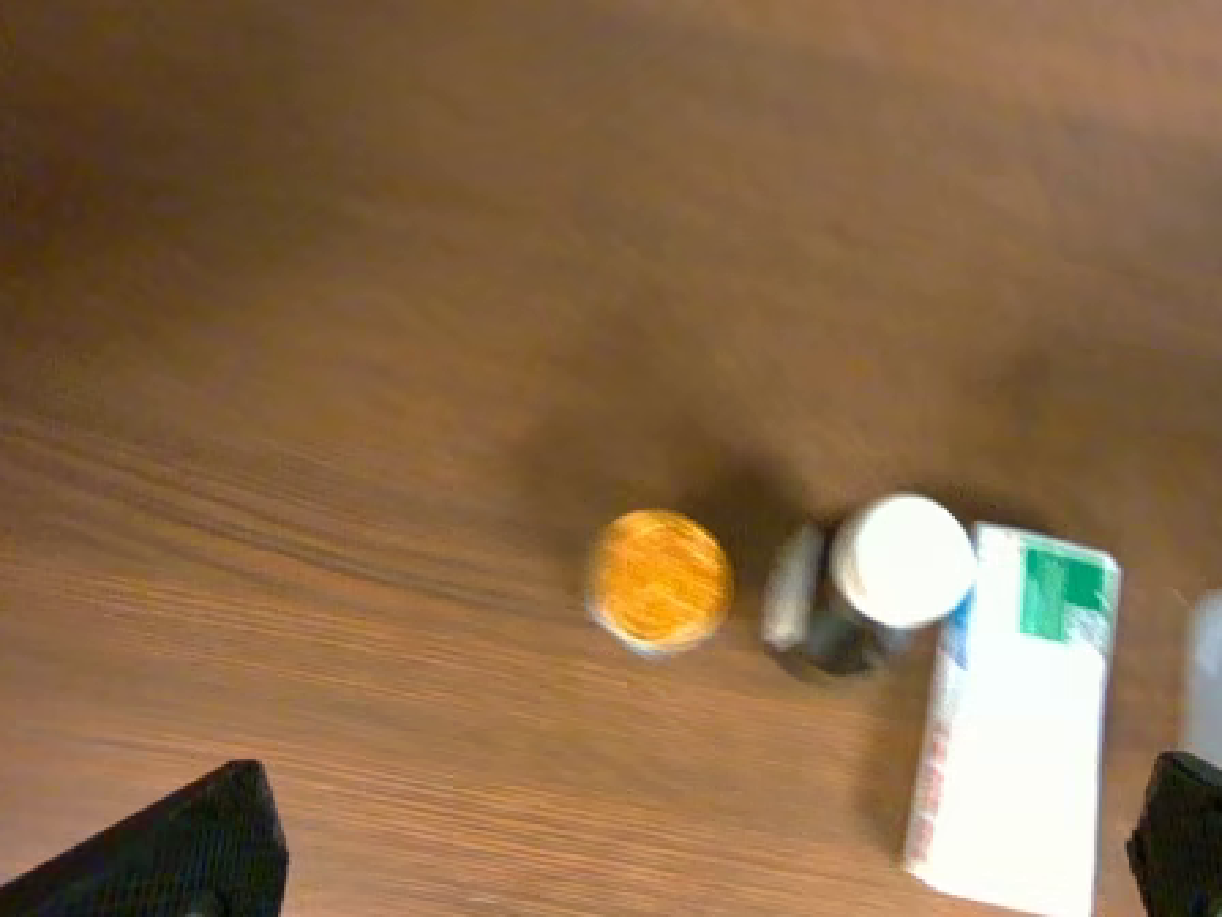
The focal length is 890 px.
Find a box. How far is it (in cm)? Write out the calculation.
Position in the image: (1002, 820)
Endpoints: (995, 901), (1052, 542)
Span in the image = √((1052 - 995)² + (901 - 542)²) = 363 px
Real span ≈ 11.9 cm
Distance from the camera = focal length × real span / span in the image = 890 × 11.9 / 363 = 29.2 cm
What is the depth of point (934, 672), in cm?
32.1
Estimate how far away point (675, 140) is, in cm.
36.7
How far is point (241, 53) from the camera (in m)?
0.355
